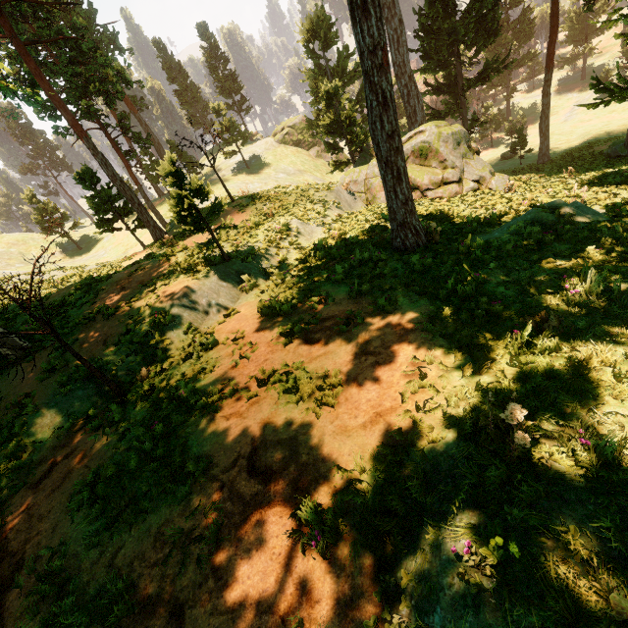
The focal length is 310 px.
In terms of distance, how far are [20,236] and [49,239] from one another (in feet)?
11.4

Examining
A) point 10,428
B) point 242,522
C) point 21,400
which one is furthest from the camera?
point 21,400

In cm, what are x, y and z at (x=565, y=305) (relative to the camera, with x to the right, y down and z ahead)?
(424, -14, 529)

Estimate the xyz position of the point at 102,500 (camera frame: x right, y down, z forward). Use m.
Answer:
(-3.40, 3.01, 5.05)

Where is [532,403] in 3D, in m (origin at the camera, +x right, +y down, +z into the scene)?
(2.59, 1.06, 3.72)

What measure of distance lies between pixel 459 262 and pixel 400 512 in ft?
19.5

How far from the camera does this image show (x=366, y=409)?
16.1 ft

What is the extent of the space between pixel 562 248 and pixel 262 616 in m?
8.96

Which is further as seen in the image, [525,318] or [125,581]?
[525,318]

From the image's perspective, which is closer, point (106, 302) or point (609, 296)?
point (609, 296)

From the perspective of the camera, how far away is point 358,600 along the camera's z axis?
2.99 metres

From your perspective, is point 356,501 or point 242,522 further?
point 242,522

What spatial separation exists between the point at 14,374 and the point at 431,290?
1145 cm

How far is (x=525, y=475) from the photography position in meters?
2.77

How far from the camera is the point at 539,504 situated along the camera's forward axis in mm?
2668

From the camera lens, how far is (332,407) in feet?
17.0

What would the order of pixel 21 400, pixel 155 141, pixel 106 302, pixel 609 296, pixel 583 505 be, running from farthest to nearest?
pixel 155 141, pixel 106 302, pixel 21 400, pixel 609 296, pixel 583 505

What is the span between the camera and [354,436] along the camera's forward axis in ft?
15.1

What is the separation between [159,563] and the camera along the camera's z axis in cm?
403

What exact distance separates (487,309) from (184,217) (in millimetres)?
8865

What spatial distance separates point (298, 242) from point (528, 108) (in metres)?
65.9

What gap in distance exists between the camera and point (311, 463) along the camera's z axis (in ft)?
14.6

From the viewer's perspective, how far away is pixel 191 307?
9.80 m
